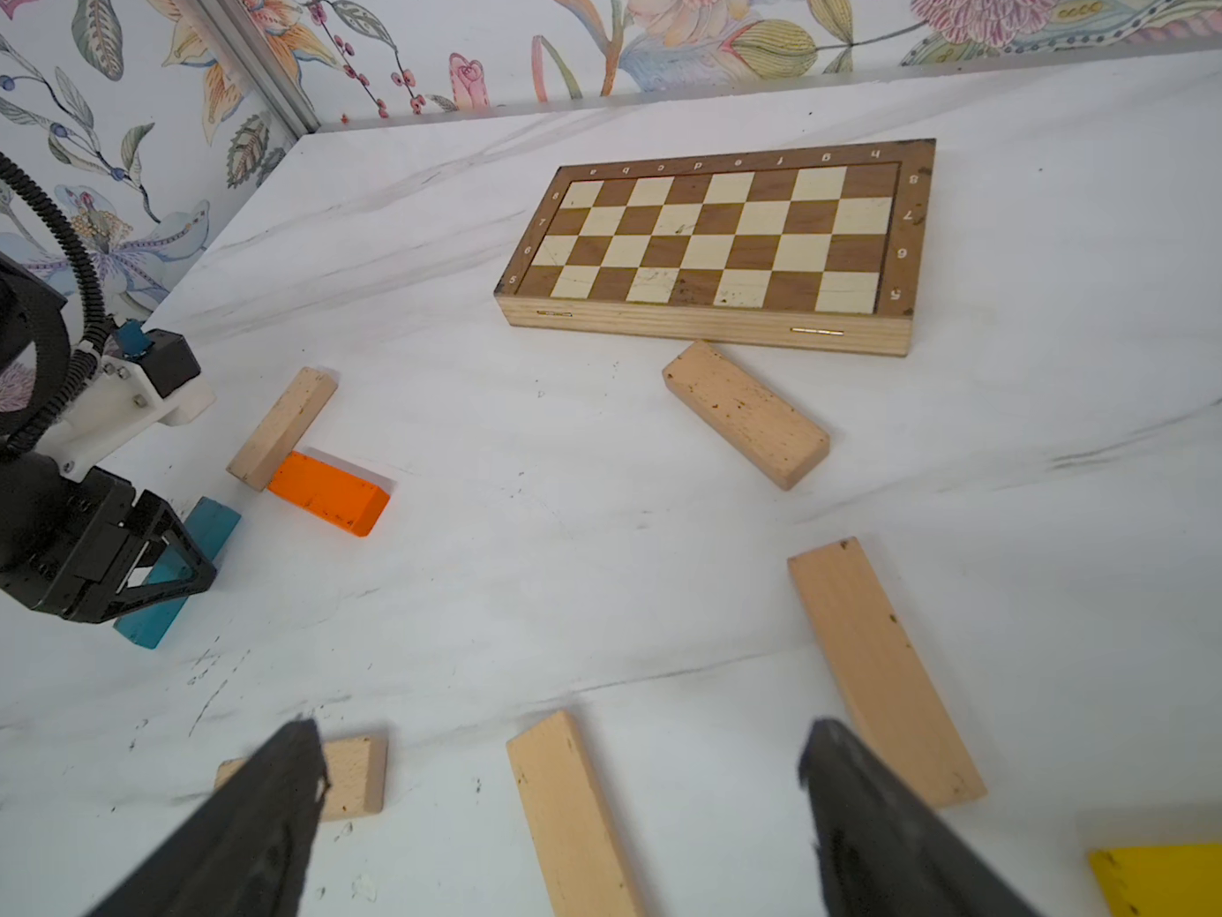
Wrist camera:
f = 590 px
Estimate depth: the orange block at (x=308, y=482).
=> roughly 15.1 inches
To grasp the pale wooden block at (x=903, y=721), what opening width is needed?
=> roughly 1.2 inches
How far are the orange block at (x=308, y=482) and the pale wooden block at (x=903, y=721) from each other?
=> roughly 13.3 inches
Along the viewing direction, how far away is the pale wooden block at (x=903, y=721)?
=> roughly 8.3 inches
